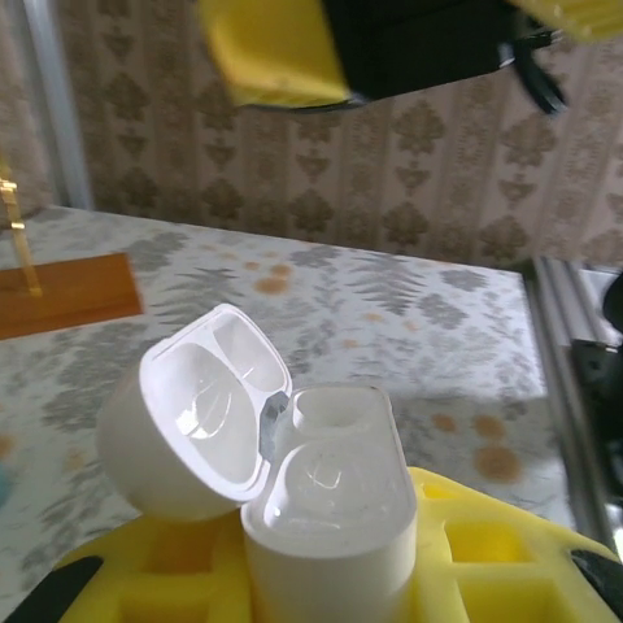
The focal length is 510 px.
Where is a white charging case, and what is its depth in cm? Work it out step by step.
Location: (208, 435)
Opposite edges: (148, 352), (409, 580)
Apparent span = √((409 − 148)² + (580 − 352)²) = 347 px
True span ≈ 4.0 cm
Depth = focal length × true span ÷ apparent span = 510 × 4.0 ÷ 347 = 5.9 cm
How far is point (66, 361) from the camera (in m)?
0.477
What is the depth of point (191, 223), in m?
0.818
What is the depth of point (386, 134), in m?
0.678
